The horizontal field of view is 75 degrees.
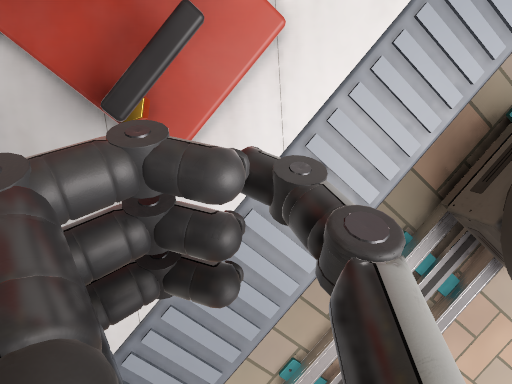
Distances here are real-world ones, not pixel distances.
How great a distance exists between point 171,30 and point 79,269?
0.416 ft

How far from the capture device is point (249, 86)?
0.227 meters

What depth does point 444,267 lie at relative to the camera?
85.2 centimetres

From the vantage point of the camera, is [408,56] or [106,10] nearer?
[106,10]

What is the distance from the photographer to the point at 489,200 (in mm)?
680

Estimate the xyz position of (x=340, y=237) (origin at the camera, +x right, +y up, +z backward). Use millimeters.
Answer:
(23, -12, -89)

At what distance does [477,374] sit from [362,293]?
1.219 metres

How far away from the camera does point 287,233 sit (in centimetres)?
25.5

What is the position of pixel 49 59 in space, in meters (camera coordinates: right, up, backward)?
(-0.120, 0.077, -0.193)

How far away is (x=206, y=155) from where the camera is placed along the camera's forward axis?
0.267 ft

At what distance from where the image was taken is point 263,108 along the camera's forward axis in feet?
0.759

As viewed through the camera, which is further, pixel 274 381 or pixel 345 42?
pixel 274 381

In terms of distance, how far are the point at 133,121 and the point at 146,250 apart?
0.124 feet

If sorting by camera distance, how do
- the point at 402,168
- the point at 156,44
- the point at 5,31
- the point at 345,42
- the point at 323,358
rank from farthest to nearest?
the point at 323,358 → the point at 402,168 → the point at 345,42 → the point at 5,31 → the point at 156,44

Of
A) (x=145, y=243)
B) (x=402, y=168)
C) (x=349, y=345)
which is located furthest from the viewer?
(x=402, y=168)

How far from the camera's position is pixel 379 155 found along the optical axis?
251 millimetres

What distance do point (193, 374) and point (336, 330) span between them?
0.232 meters

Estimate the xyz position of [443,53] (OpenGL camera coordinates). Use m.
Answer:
(0.139, 0.103, -0.246)

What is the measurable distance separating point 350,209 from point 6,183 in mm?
85

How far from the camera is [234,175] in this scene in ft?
0.269

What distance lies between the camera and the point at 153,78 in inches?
6.59

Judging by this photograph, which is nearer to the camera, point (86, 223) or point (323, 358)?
point (86, 223)

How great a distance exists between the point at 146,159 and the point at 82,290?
38 mm
